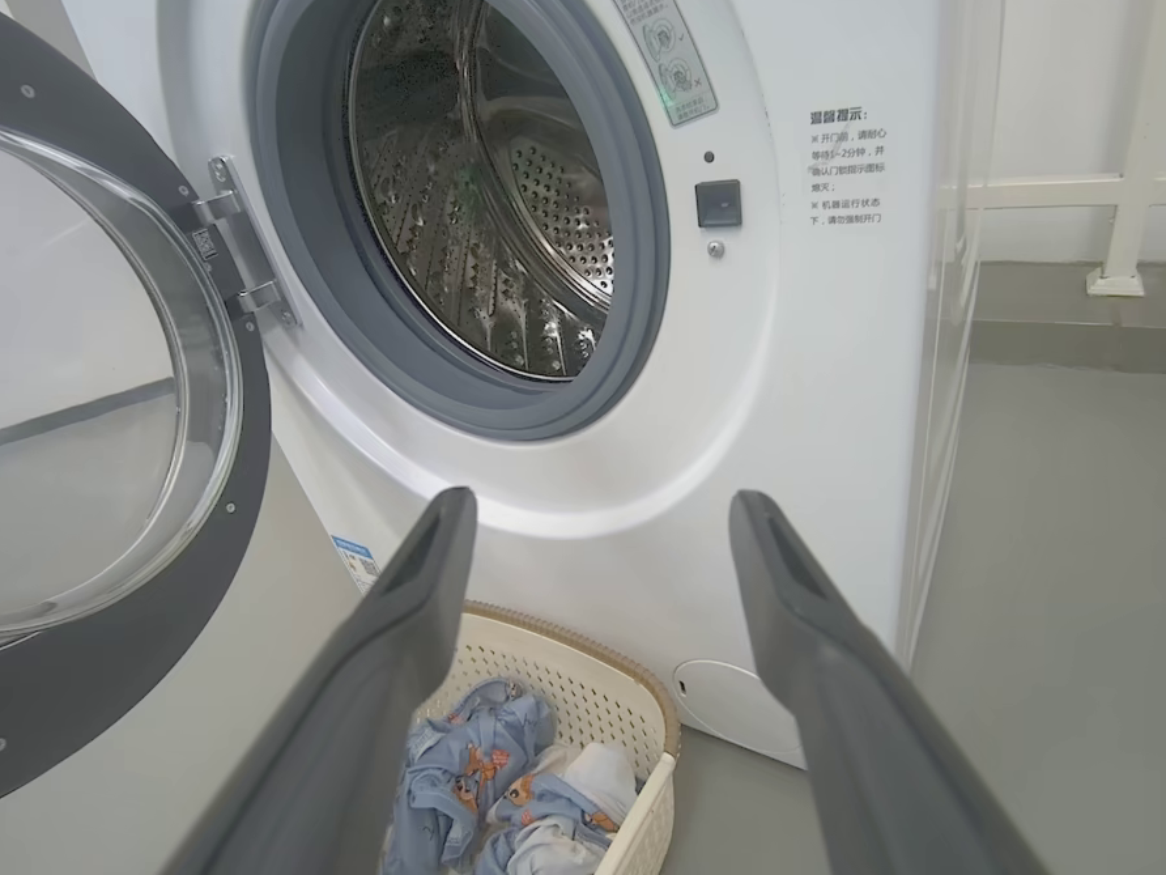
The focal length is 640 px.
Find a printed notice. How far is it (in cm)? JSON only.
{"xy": [849, 134], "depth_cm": 25.5}
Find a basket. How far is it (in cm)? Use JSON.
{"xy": [616, 709], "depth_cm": 53.0}
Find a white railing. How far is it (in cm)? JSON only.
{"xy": [1133, 190], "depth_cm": 90.4}
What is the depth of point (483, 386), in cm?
53.8
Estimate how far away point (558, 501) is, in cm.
50.7
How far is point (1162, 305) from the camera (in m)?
0.918
